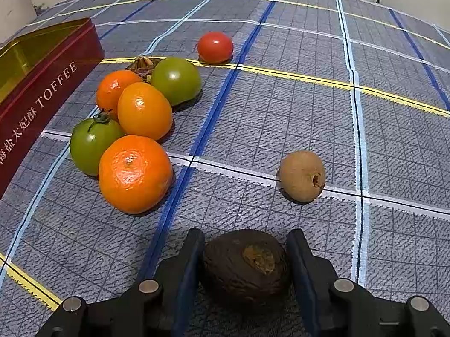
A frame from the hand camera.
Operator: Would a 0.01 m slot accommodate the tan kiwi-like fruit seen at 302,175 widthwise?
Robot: No.
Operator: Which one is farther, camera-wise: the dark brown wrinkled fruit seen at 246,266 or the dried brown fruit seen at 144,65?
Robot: dried brown fruit
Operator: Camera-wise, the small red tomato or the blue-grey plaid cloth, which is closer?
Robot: blue-grey plaid cloth
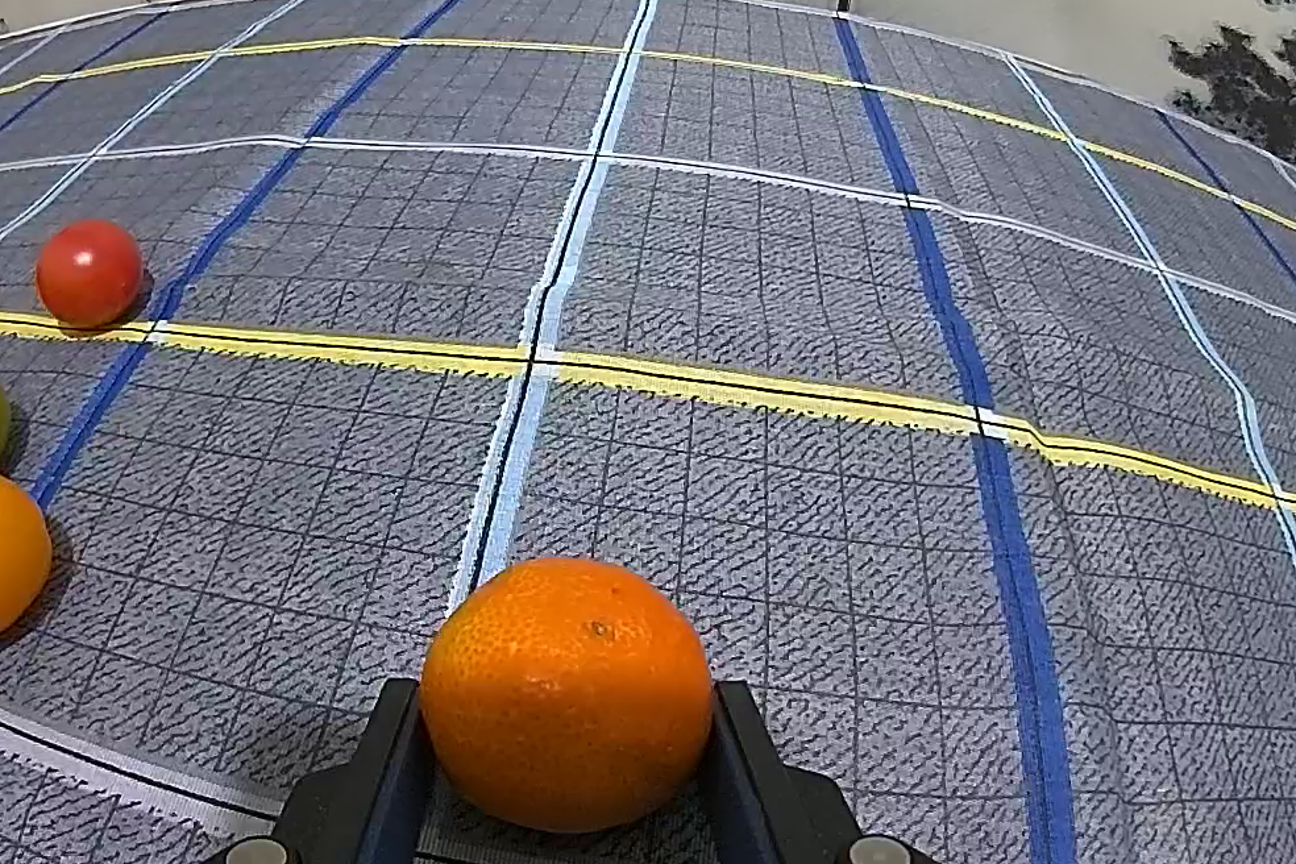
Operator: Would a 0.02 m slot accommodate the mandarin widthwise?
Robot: No.
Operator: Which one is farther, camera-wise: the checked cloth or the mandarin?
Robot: checked cloth
